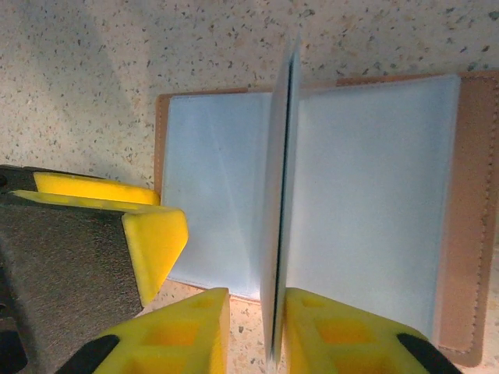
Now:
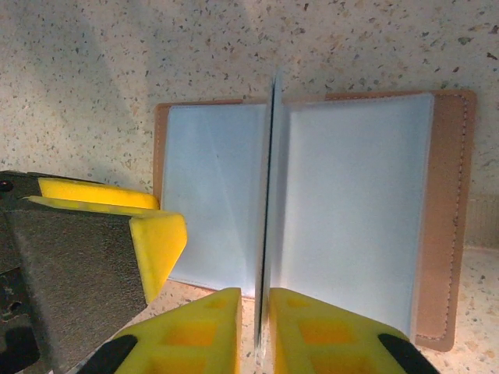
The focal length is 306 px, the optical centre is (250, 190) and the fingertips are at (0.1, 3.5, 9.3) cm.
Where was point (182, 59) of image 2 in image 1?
[184, 47]
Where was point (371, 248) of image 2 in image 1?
[388, 250]
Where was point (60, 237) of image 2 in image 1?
[45, 234]
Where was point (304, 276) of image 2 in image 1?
[313, 278]
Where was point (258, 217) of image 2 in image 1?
[265, 214]
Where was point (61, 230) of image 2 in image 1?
[47, 227]
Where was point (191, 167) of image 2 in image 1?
[192, 160]
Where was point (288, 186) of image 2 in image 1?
[297, 180]
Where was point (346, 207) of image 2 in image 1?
[361, 203]
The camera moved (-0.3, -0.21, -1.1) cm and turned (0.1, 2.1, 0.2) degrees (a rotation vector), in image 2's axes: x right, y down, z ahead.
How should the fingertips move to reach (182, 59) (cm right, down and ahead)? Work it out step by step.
Match in image 1: (184, 47)
Lens distortion: small
Corrected for the turn = (184, 47) rotated by (-0.1, -2.1, -0.2) degrees = (172, 47)
Shift in y = 47 − 59 = -12 px
Pixels from centre = 47 − 190 = -143 px
Depth = (focal length × move down − pixels from centre × move ahead) ÷ shift = (306 × (-0.21) − (-143) × (-1.1)) ÷ (-12) = (-64.26 − 157.3) ÷ (-12) = -221.56 ÷ (-12) = 18.5 cm
Right of the camera = (x − centre x) × depth ÷ focal length = (182 − 250) × 18.5 ÷ 306 = -4.1 cm
Down from the camera = (y − centre y) × depth ÷ focal length = (59 − 190) × 18.5 ÷ 306 = -7.9 cm
From the fingertips = (right, down, depth) − fingertips = (-4.1, -7.9, 18.5) − (0.1, 3.5, 9.3) = (-4.2, -11.4, 9.2) cm
Between the fingers? no
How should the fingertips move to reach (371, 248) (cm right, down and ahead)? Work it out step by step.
Match in image 1: (388, 250)
Lens distortion: small
Corrected for the turn = (388, 250) rotated by (-0.1, -2.1, -0.2) degrees = (375, 249)
Shift in x = 375 − 371 = 4 px, too small to triangulate
Depth by eye ≈ 13.0 cm
Right of the camera = (x − centre x) × depth ÷ focal length = (371 − 250) × 13.0 ÷ 306 = 5.1 cm
Down from the camera = (y − centre y) × depth ÷ focal length = (248 − 190) × 13.0 ÷ 306 = 2.5 cm
From the fingertips = (right, down, depth) − fingertips = (5.1, 2.5, 13.0) − (0.1, 3.5, 9.3) = (5.0, -1.0, 3.7) cm
Between the fingers? no
